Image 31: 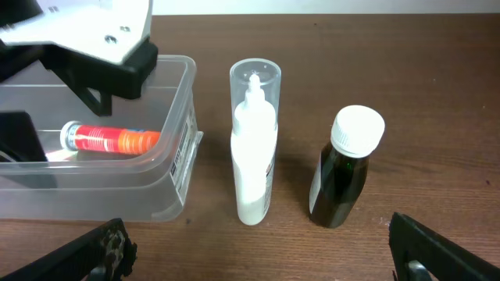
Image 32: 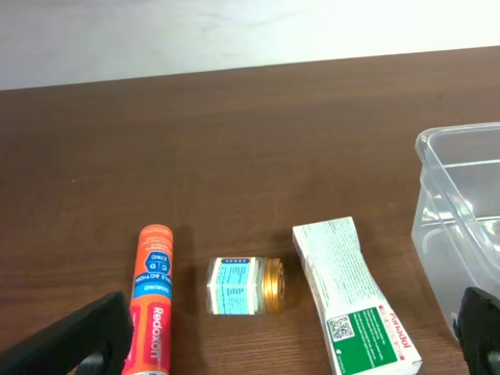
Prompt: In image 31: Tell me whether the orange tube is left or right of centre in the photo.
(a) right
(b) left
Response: (b) left

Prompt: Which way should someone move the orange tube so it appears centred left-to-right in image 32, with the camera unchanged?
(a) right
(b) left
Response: (a) right

